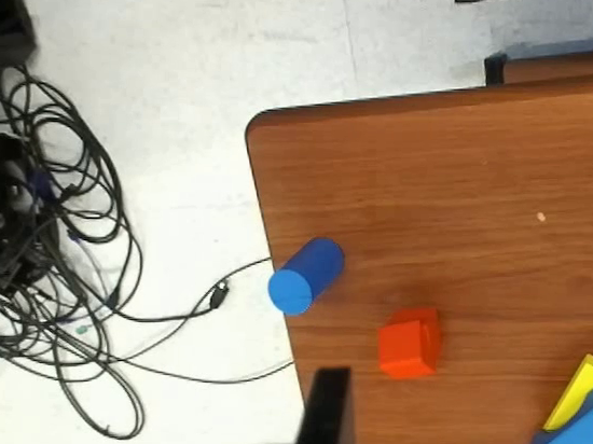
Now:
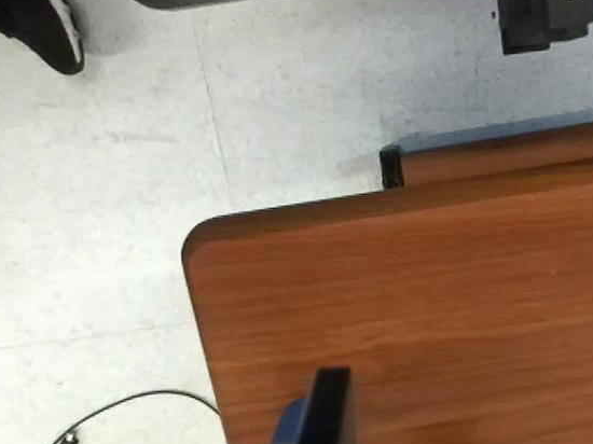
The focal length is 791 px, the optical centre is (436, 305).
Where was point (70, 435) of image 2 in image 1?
[222, 284]
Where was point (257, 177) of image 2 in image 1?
[380, 76]
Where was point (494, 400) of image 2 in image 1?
[444, 251]
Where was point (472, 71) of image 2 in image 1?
out of view
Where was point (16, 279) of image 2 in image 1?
[187, 151]
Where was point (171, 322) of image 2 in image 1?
hidden
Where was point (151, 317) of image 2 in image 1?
hidden
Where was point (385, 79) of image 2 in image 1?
out of view
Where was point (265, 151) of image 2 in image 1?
[388, 53]
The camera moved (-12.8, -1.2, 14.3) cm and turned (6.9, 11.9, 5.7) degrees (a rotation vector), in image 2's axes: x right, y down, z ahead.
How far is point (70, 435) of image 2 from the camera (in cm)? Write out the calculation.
Match in image 1: (222, 284)
Lens distortion: small
Without the rotation = (222, 284) rotated by (-6.9, -11.9, -5.7) degrees = (34, 414)
Shift in x = 34 - 70 = -36 px
Pixels from centre = 34 - 436 = -402 px
Depth = (focal length * move right - pixels from centre * move ahead) / shift = (791 * (-12.8) - (-402) * 14.3) / (-36) = (-10124.8 - (-5748.6)) / (-36) = -4376.2 / (-36) = 121.6 cm
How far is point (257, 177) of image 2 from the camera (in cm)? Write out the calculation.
Match in image 1: (380, 76)
Lens distortion: small
Without the rotation = (380, 76) rotated by (-6.9, -11.9, -5.7) degrees = (195, 184)
Shift in x = 195 - 257 = -62 px
Pixels from centre = 195 - 436 = -241 px
Depth = (focal length * move right - pixels from centre * move ahead) / shift = (791 * (-12.8) - (-241) * 14.3) / (-62) = (-10124.8 - (-3446.3)) / (-62) = -6678.5 / (-62) = 107.7 cm
